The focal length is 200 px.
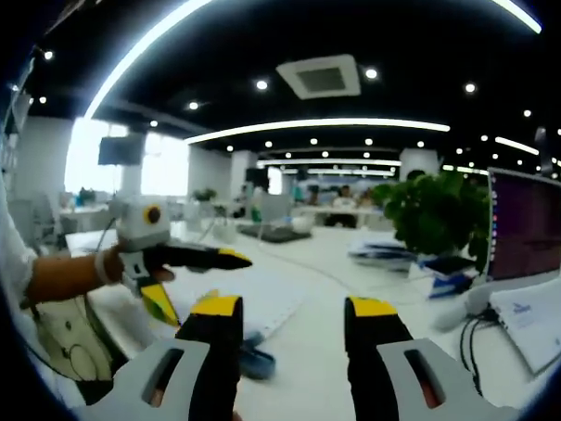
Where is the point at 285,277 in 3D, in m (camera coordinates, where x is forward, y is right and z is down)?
(0.441, 0.010, 0.157)

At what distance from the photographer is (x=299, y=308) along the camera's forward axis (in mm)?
304

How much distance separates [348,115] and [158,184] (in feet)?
15.53

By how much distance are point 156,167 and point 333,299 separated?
5121mm

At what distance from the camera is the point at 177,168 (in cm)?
472.6

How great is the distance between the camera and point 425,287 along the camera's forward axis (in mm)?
292

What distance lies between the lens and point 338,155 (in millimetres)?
5402

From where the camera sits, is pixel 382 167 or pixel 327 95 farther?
pixel 382 167

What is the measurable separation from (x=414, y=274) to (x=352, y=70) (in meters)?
2.66

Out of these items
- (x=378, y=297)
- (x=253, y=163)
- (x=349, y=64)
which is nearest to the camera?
(x=378, y=297)

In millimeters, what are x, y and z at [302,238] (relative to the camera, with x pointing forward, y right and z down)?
(882, 100, 128)

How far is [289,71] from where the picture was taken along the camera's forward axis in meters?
2.22

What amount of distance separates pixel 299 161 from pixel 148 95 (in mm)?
4305

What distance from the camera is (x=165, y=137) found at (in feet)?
14.18

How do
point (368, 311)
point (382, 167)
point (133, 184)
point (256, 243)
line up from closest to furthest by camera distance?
point (368, 311)
point (256, 243)
point (133, 184)
point (382, 167)

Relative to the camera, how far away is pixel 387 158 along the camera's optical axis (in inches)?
200.75

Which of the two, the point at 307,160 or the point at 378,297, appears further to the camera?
the point at 307,160

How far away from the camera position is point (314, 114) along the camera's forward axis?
3.93m

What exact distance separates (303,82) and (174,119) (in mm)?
3141

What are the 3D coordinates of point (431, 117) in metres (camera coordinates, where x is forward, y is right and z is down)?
(2.945, 3.214, -2.012)

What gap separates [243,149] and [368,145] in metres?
3.96

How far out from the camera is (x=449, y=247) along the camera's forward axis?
1.013ft

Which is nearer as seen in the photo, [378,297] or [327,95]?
[378,297]
